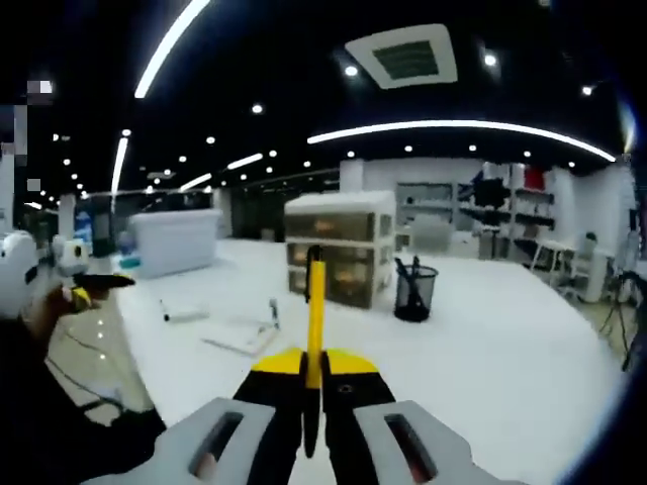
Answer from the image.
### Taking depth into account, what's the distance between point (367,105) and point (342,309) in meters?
3.37 metres

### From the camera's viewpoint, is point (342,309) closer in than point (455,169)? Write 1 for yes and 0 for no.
1

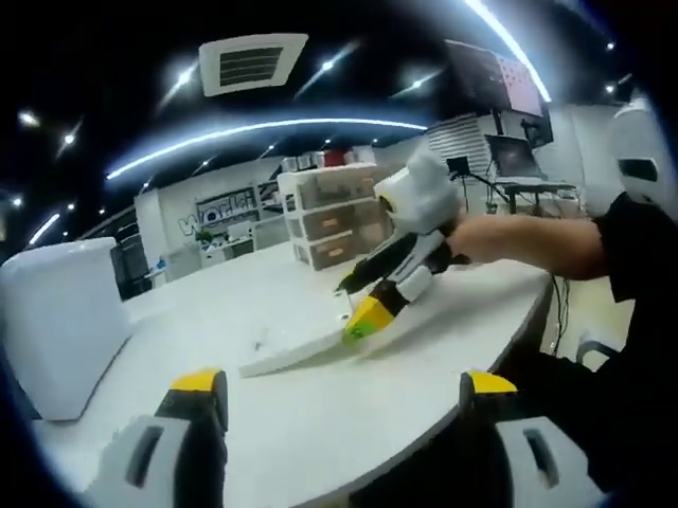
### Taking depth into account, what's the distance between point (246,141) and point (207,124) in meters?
1.31 metres

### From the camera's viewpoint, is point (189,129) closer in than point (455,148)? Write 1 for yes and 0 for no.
1

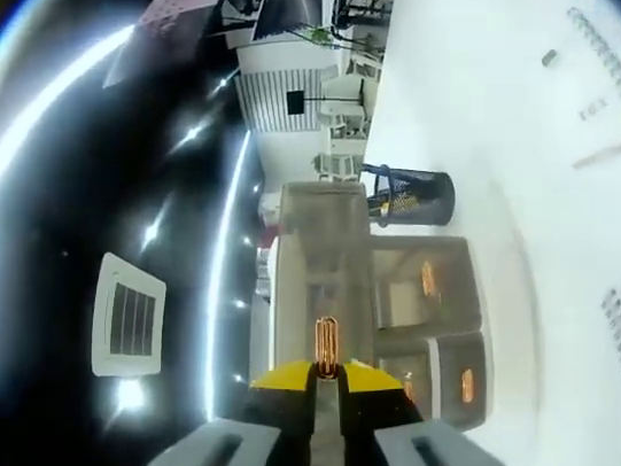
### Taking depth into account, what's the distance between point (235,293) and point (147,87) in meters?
4.05 metres

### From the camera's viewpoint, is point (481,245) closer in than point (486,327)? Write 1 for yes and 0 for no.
0

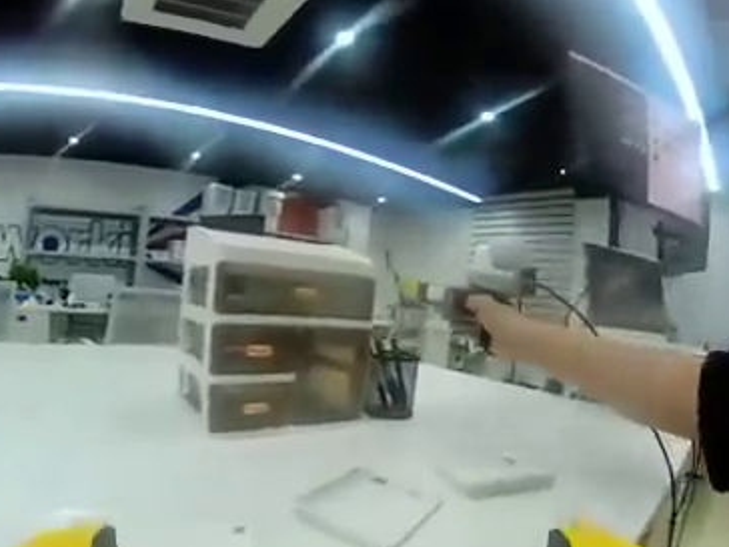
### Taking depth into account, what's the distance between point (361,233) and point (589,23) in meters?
4.64 metres

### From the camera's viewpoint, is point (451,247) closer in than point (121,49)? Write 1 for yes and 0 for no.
0

